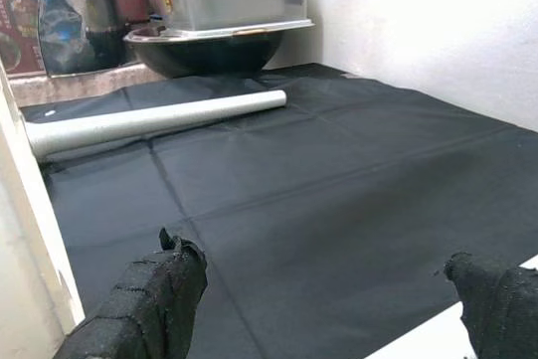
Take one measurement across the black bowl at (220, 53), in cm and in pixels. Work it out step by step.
Real size: about 29.0 cm
Opposite edges: (134, 51), (271, 55)
Size in pixels = sqrt((271 - 134)^2 + (55 - 51)^2) = 137 px
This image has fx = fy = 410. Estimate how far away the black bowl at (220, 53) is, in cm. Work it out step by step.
Distance from the camera = focal length * real size / size in pixels = 410 * 29.0 / 137 = 86.8 cm
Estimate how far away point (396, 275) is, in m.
0.283
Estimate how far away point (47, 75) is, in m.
0.969
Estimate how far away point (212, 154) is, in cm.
49.8
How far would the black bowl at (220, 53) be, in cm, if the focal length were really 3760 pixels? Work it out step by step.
Distance from the camera = focal length * real size / size in pixels = 3760 * 29.0 / 137 = 795.9 cm
